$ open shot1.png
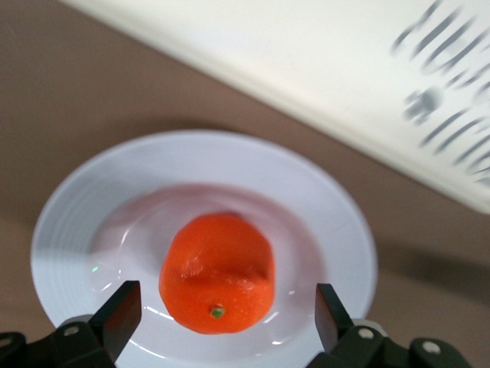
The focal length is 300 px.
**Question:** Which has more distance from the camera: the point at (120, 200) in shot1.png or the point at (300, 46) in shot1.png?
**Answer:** point at (120, 200) in shot1.png

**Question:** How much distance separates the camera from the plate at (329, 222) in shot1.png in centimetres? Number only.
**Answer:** 18.0

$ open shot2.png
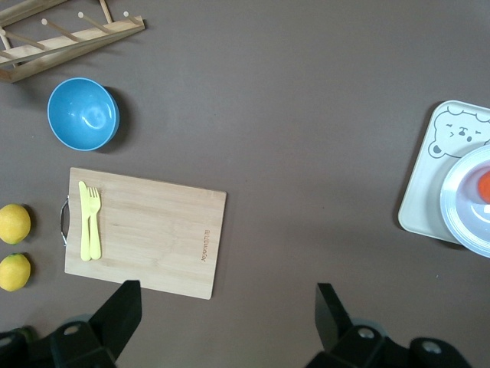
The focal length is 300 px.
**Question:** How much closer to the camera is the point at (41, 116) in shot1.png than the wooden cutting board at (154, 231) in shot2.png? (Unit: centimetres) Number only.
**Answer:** 45.6

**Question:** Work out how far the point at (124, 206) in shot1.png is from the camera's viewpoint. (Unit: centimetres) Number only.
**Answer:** 19.0

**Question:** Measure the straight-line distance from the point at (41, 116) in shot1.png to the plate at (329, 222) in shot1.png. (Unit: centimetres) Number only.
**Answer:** 17.9

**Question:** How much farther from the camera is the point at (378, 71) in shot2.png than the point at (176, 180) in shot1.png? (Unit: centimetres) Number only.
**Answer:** 39.0

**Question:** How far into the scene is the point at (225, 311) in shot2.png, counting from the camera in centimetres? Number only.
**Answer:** 65.2

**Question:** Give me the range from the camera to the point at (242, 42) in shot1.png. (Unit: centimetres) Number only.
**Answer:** 15.1

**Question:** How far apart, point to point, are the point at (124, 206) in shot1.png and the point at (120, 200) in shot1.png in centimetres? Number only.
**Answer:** 0.8

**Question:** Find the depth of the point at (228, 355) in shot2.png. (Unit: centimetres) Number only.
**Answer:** 66.8

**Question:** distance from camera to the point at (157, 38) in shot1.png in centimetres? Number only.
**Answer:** 15.0

